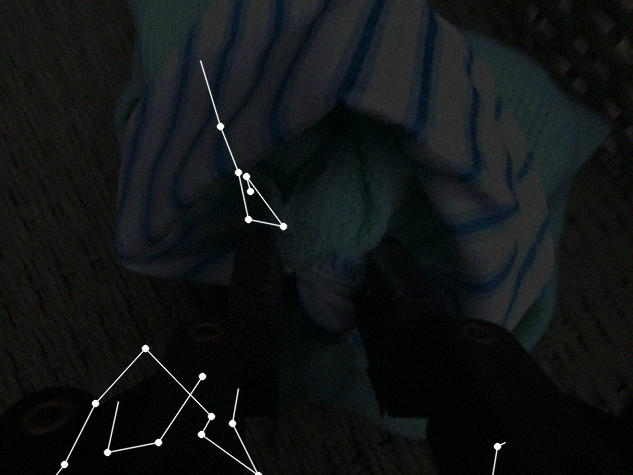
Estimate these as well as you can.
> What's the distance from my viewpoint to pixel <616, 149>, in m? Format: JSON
{"value_m": 0.167}
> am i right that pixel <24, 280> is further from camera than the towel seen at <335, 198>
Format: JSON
{"value": true}
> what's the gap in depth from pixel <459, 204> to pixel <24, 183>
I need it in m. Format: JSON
{"value_m": 0.060}
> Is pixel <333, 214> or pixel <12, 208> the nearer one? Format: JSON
{"value": "pixel <333, 214>"}
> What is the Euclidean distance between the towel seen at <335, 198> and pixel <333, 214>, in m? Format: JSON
{"value_m": 0.003}
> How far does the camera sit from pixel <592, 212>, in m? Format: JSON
{"value_m": 0.169}
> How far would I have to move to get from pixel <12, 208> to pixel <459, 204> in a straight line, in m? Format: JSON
{"value_m": 0.146}
